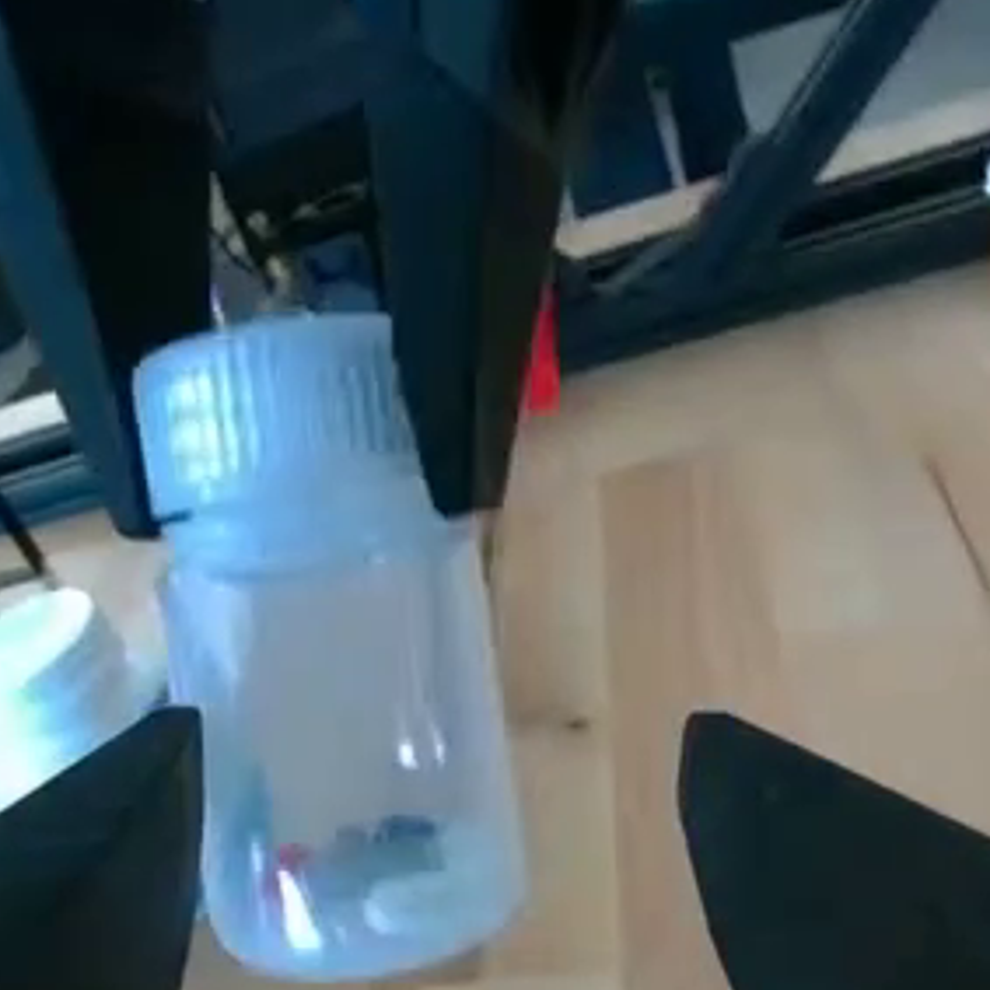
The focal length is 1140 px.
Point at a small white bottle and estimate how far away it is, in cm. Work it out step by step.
Location: (323, 582)
Endpoints: (283, 320), (375, 975)
Apparent span = sqrt((375 - 283)**2 + (975 - 320)**2) = 661 px
Physical span ~ 6.4 cm
Depth = focal length * physical span / apparent span = 1140 * 6.4 / 661 = 11.0 cm
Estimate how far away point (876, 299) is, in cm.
41.0
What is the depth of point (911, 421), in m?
0.34
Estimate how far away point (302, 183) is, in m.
0.42
